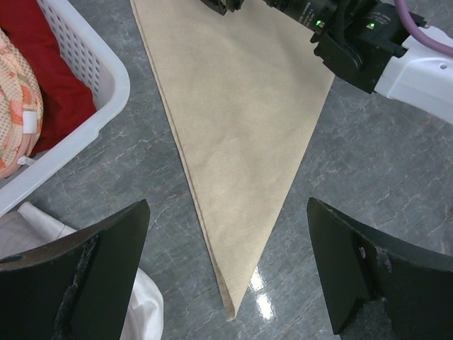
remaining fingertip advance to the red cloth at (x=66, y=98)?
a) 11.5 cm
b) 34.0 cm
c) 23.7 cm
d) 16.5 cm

d)

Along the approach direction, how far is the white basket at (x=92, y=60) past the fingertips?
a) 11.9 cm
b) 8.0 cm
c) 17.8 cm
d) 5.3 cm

c)

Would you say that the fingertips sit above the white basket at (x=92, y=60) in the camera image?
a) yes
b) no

b)

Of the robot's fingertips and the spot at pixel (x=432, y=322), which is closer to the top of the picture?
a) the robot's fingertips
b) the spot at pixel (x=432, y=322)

a)

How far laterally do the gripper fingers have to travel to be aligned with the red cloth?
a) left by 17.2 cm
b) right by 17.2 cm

a)

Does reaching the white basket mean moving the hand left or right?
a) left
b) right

a)

